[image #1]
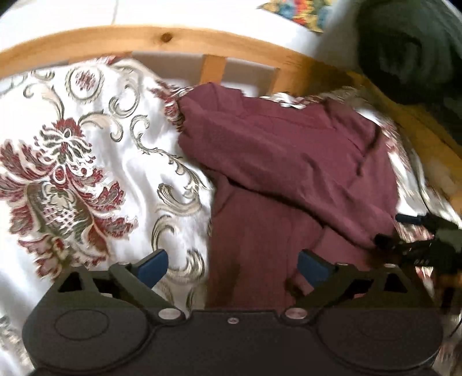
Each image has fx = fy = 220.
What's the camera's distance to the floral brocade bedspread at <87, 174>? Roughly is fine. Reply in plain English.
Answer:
The floral brocade bedspread at <87, 174> sits 20cm from the camera.
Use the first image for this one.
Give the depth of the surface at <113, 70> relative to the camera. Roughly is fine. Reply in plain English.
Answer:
The distance from the camera to the surface at <113, 70> comes out to 26cm.
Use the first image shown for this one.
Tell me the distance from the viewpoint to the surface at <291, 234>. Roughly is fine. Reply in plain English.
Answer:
Relative to the camera, the surface at <291, 234> sits at a depth of 26cm.
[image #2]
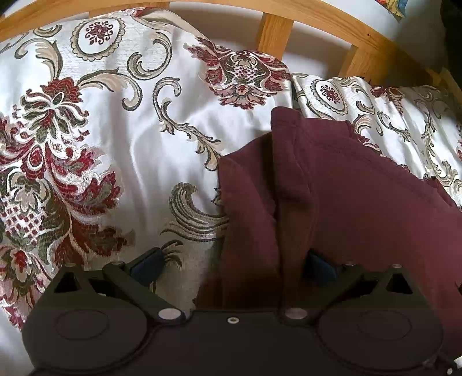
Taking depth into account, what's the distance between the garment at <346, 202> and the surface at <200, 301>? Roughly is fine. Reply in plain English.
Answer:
Between the garment at <346, 202> and the surface at <200, 301>, the distance is 14cm.
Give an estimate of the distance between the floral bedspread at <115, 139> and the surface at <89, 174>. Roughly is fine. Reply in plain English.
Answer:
The 3D distance between the floral bedspread at <115, 139> and the surface at <89, 174> comes to 4cm.
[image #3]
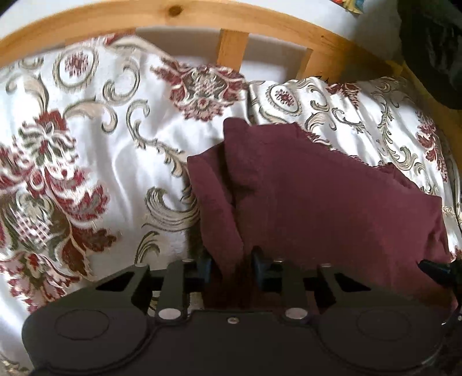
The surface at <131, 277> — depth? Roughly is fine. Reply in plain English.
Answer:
In this image, the depth of the surface at <131, 277> is roughly 8cm.
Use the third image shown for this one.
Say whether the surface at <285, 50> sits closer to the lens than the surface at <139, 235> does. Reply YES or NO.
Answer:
NO
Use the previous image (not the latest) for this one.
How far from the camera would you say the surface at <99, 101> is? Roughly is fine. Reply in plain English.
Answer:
Along the camera's viewing axis, the surface at <99, 101> is 15cm out.
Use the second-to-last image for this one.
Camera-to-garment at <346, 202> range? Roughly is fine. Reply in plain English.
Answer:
The depth of the garment at <346, 202> is 17cm.
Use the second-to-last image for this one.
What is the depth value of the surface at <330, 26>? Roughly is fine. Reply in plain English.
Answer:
The surface at <330, 26> lies at roughly 25cm from the camera.
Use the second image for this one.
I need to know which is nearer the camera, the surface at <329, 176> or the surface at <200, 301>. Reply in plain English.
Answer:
Of the surface at <329, 176> and the surface at <200, 301>, the shallower in depth is the surface at <200, 301>.
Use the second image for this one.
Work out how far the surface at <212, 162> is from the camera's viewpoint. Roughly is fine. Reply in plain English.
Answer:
The camera sees the surface at <212, 162> at a depth of 19cm.
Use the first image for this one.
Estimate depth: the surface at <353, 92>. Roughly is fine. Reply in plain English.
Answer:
From where the picture was taken, the surface at <353, 92> is about 46cm away.
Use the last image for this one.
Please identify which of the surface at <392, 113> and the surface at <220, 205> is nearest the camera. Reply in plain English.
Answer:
Between the surface at <392, 113> and the surface at <220, 205>, the one that comes first in depth is the surface at <220, 205>.
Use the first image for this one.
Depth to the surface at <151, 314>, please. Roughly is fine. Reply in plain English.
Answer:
The camera is separated from the surface at <151, 314> by 6cm.
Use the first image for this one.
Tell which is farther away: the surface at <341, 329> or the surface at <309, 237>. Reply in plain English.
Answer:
Of the surface at <341, 329> and the surface at <309, 237>, the one with the larger depth is the surface at <309, 237>.
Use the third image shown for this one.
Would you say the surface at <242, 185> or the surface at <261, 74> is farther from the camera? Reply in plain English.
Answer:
Of the pair the surface at <242, 185> and the surface at <261, 74>, the one farther out is the surface at <261, 74>.
